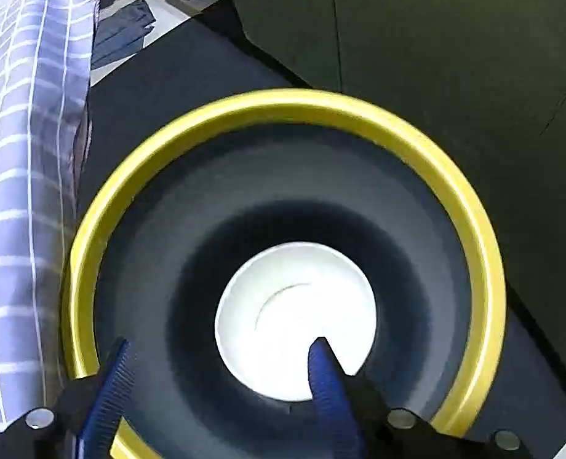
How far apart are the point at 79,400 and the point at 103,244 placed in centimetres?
14.4

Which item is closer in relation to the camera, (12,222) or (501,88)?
(12,222)

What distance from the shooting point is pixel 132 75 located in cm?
115.7

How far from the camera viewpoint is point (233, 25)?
1167 mm

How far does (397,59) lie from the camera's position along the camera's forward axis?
0.58 metres

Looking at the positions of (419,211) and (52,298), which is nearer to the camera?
(52,298)

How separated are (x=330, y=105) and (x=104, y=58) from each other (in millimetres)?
1371

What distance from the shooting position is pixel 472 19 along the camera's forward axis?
379 millimetres

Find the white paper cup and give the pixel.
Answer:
(295,320)

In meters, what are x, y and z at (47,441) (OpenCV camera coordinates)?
(-0.048, 0.045, 0.059)

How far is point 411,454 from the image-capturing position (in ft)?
0.22

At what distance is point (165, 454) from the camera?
15.8 centimetres

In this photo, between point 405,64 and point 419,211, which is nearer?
point 419,211

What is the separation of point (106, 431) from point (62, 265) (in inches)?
5.08

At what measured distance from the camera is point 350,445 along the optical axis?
78mm

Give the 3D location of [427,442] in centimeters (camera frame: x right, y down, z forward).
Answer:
(3.5, 4.6, 7.1)

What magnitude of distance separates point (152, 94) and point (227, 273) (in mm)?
1042

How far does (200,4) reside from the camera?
1255 mm
